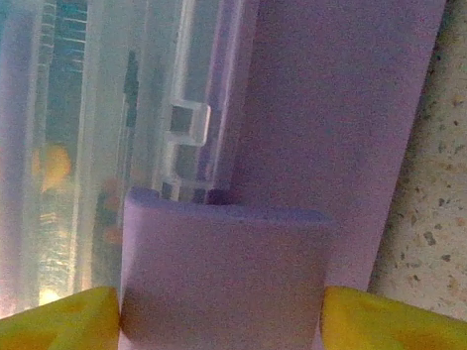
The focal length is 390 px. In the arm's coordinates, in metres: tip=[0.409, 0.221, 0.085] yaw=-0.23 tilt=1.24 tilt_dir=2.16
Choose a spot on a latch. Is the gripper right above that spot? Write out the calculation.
Latch: pixel (222, 289)
Spot straight below the gripper: (220, 306)
Offset right in the picture ≈ 0.009 m
Offset up in the picture ≈ 0.005 m
Picture right, in the arm's axes = (cos(yaw), sin(yaw)) = (cos(-0.23), sin(-0.23)) = (0.974, -0.228)
Picture up, in the arm's axes = (-sin(yaw), cos(yaw)) = (0.228, 0.974)
Move = offset right · picture right + offset up · picture up = 0.009 · (0.974, -0.228) + 0.005 · (0.228, 0.974) = (0.010, 0.003) m
New position = tip + move = (0.409, 0.221) + (0.010, 0.003) = (0.419, 0.224) m
Length of the move = √(0.010² + 0.003²) = 0.010 m
Lined up (within 0.02 m)? 0.010 < 0.02, so yes
